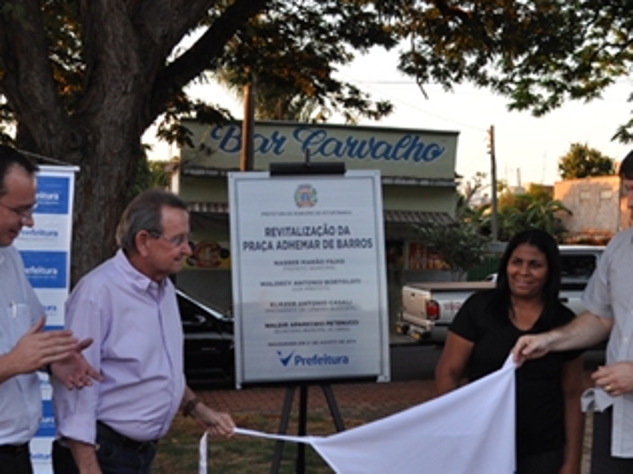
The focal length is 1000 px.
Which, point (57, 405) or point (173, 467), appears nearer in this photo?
point (57, 405)

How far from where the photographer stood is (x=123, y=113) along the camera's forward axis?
25.7ft

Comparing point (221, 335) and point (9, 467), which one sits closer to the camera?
point (9, 467)

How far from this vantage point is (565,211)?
152 feet

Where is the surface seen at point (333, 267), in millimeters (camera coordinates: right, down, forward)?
(76, 134, 4428)

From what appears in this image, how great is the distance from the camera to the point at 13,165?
3.07 meters

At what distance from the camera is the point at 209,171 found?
26.1 m

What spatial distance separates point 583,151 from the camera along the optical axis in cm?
5808

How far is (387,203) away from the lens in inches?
1103

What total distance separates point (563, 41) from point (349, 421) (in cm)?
591

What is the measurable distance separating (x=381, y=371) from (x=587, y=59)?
1060 cm

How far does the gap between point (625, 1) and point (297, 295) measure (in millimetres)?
10629

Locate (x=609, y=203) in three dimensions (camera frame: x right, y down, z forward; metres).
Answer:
(13.24, -1.54, 44.67)

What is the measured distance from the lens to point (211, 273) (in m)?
26.2

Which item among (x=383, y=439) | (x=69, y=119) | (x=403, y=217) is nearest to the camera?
(x=383, y=439)

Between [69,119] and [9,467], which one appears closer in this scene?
[9,467]

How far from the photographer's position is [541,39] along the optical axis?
12900 mm

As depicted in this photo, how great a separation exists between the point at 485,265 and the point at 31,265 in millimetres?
23741

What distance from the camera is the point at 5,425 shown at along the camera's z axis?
3029 millimetres

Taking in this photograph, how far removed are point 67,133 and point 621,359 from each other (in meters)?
5.13

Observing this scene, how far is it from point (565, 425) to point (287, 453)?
457 centimetres

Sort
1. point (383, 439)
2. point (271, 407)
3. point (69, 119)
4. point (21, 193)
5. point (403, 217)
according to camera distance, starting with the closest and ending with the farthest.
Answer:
point (21, 193) < point (383, 439) < point (69, 119) < point (271, 407) < point (403, 217)

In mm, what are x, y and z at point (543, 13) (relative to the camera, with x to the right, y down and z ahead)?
(2897, -2852, 12776)
